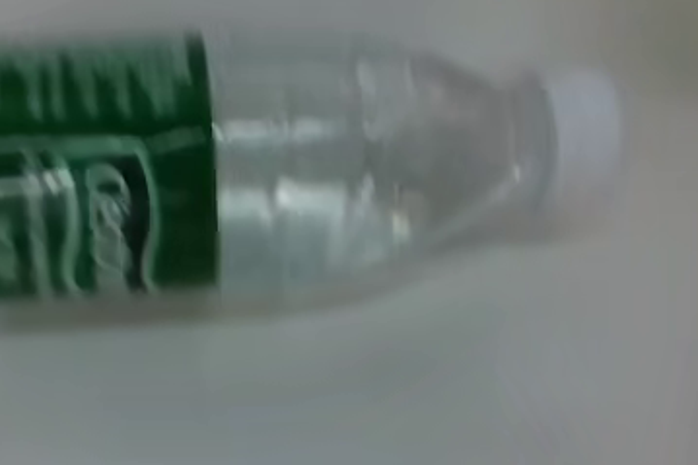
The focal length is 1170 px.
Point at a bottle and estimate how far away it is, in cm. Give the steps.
Pixel: (32, 170)
Endpoints: (217, 36), (225, 295)
Span in the image = sqrt((225 - 217)**2 + (295 - 36)**2) = 259 px
Real span ~ 5.7 cm
Depth = focal length * real span / span in the image = 1170 * 5.7 / 259 = 25.7 cm
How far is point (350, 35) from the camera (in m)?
0.327
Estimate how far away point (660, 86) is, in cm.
32.6
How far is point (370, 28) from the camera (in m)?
0.329
